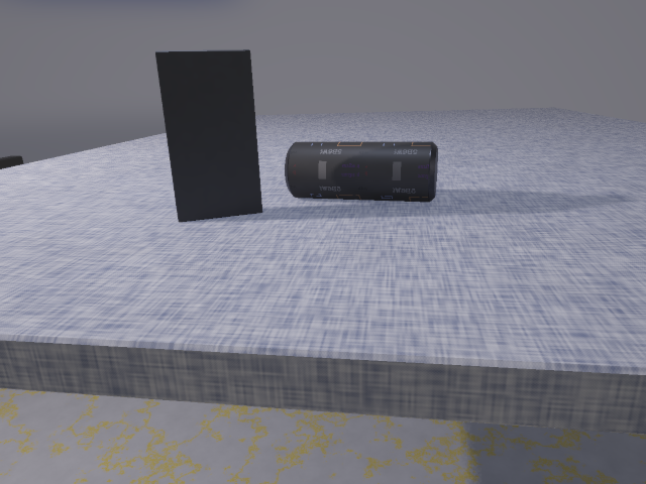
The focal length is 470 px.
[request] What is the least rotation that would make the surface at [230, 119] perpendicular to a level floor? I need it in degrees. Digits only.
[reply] 0
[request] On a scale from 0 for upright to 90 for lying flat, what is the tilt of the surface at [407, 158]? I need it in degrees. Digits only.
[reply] 35
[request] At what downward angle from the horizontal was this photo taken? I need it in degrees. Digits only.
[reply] 18
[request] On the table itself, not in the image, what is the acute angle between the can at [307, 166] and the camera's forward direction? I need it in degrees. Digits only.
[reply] 73
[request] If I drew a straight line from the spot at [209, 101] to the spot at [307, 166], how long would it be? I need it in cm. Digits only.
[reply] 10.1
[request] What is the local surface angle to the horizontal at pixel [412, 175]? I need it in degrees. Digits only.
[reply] 87
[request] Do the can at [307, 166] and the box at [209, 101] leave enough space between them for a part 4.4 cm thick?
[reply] no
